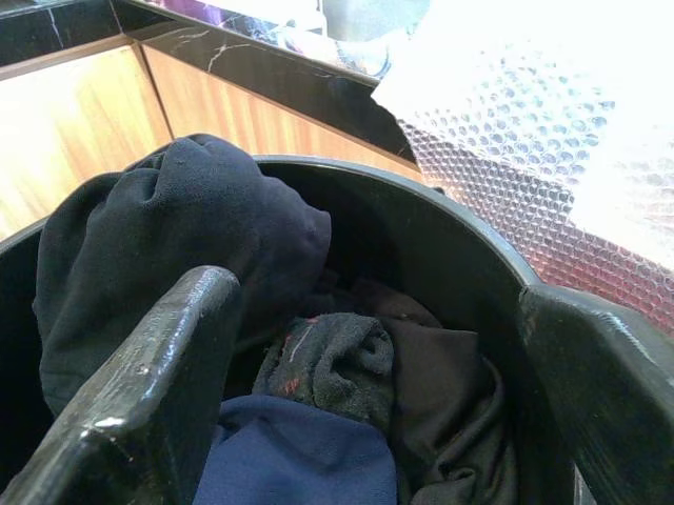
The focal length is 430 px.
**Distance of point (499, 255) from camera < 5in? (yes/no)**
no

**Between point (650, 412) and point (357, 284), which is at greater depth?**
point (357, 284)

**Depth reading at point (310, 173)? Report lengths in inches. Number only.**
10.1

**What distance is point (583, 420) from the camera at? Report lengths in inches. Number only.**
3.0

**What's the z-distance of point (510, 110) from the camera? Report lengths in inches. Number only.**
9.2

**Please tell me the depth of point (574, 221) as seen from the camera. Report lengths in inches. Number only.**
9.2

